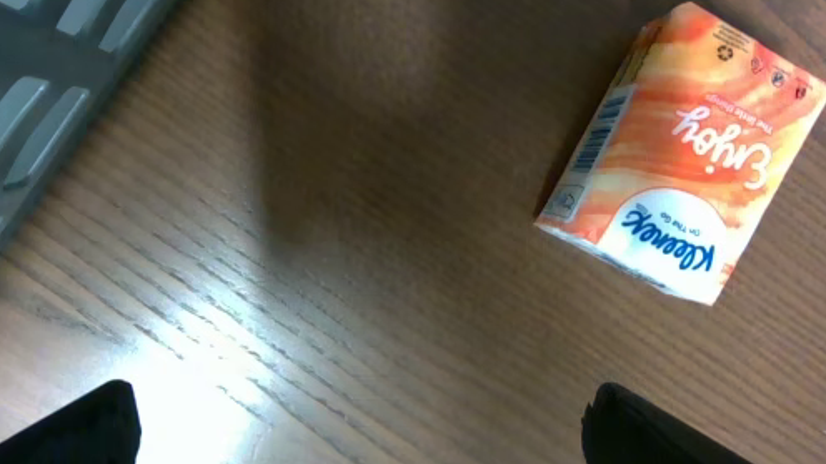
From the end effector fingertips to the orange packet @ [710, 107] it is 13.4 cm.
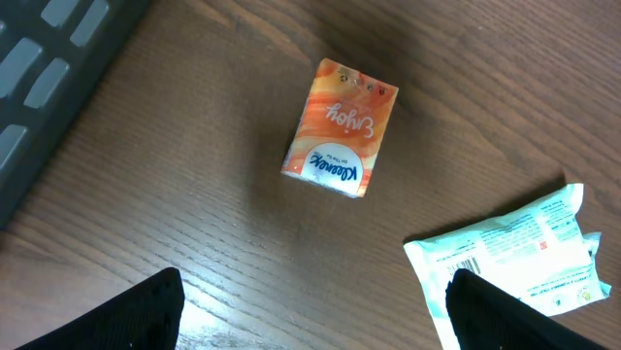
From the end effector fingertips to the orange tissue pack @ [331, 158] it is 10.5 cm.
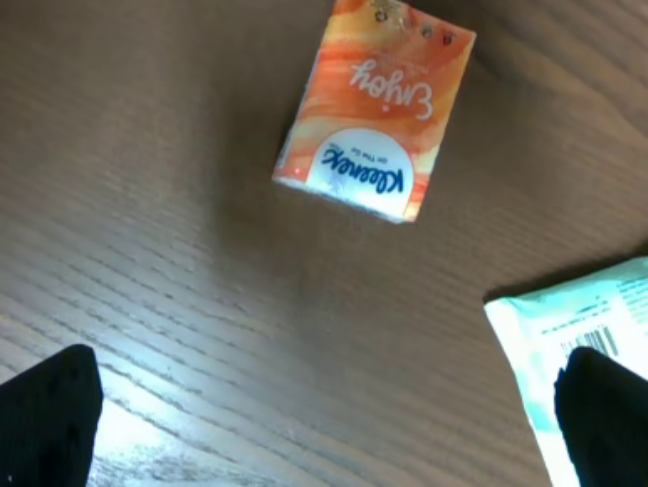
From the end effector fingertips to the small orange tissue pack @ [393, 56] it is 12.9 cm.
